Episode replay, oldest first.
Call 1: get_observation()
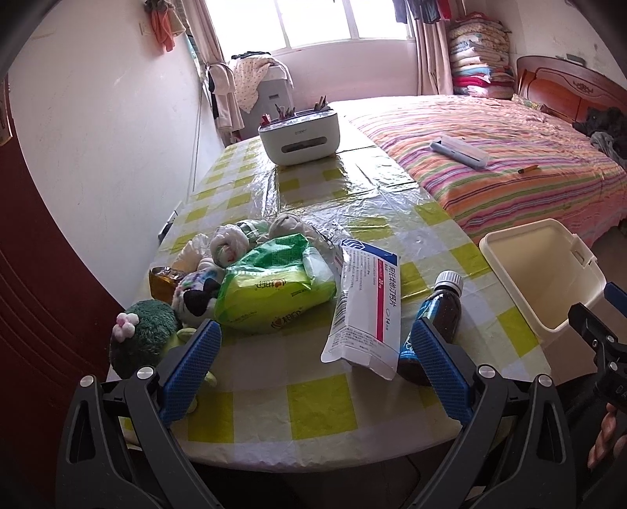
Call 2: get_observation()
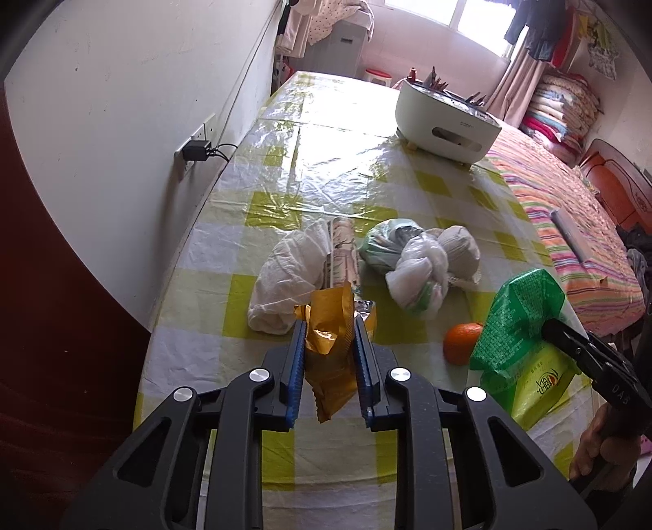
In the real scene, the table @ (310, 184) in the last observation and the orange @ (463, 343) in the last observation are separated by 24 centimetres, point to point.
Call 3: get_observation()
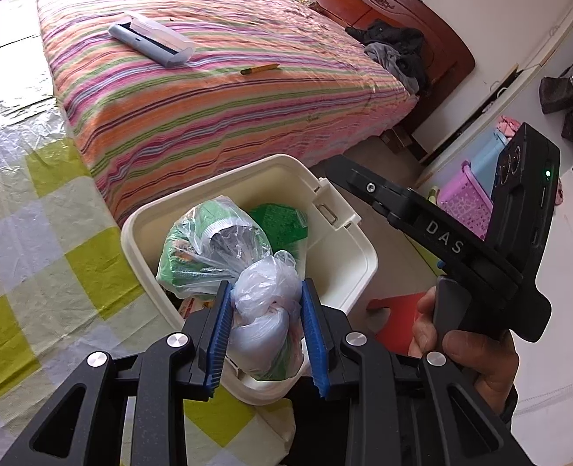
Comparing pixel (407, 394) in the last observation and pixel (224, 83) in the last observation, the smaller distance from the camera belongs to pixel (407, 394) in the last observation.
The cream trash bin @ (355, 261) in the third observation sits 30 centimetres from the camera.
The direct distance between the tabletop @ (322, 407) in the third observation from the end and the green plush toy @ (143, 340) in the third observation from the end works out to 18 centimetres.
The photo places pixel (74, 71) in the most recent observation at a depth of 23 centimetres.
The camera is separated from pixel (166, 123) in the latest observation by 29 centimetres.
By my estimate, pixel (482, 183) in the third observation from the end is 39 centimetres from the camera.
